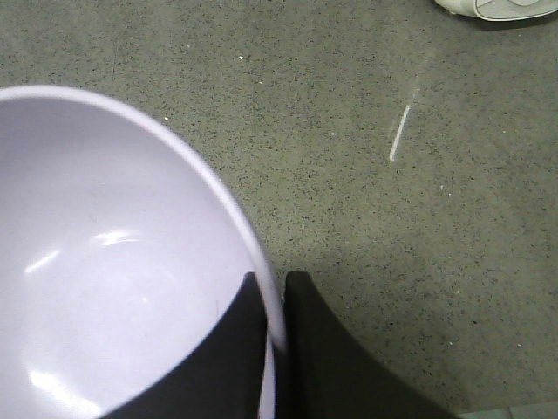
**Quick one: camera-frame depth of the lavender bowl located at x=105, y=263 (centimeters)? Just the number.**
16.2

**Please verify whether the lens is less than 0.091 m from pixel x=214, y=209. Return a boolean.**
False

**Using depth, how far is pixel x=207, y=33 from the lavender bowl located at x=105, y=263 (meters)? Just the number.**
0.469

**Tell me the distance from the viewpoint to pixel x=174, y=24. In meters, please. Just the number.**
0.574

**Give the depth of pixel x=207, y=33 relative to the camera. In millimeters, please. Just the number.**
566

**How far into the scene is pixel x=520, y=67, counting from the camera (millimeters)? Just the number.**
538

